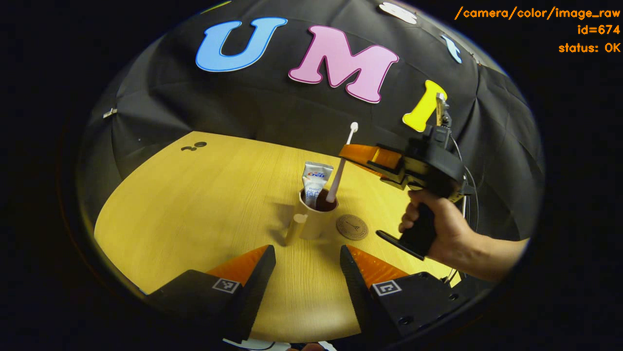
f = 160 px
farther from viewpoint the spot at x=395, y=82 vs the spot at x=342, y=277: spot at x=395, y=82
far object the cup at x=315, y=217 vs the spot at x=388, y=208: spot at x=388, y=208
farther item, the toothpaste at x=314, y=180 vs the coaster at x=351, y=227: coaster
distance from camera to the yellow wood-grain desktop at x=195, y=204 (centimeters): 27.7
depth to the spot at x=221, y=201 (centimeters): 31.2
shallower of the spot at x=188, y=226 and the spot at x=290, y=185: spot at x=188, y=226
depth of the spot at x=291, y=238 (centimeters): 25.6
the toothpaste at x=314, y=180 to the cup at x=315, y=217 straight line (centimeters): 7.0
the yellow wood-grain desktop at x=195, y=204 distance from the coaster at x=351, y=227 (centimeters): 37.7
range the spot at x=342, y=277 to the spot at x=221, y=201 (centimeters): 31.5
